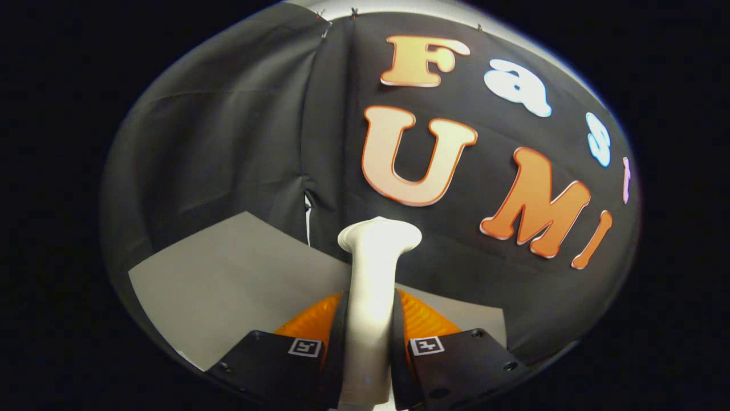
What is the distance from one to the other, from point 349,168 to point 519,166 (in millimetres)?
580

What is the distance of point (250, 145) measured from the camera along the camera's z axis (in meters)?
0.51

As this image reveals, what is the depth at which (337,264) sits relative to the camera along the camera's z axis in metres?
0.26

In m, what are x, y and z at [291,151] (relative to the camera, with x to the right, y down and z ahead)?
(-0.304, -0.276, 0.652)

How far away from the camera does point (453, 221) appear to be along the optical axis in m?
0.55

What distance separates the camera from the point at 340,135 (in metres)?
0.62

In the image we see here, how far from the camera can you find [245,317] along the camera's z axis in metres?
0.14

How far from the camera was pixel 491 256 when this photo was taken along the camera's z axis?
523mm

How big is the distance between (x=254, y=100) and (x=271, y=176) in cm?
34.8

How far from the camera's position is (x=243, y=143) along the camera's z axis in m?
0.48

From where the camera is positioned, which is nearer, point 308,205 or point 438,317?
point 438,317

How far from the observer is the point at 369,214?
70.5 centimetres

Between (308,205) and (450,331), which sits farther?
(308,205)

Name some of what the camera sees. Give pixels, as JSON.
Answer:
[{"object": "white steamer", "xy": [377, 242]}]

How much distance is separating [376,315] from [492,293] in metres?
0.73

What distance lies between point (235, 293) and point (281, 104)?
672mm

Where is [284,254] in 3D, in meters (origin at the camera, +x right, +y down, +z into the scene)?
(-0.126, 0.071, 0.253)

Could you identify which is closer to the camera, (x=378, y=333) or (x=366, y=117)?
(x=378, y=333)
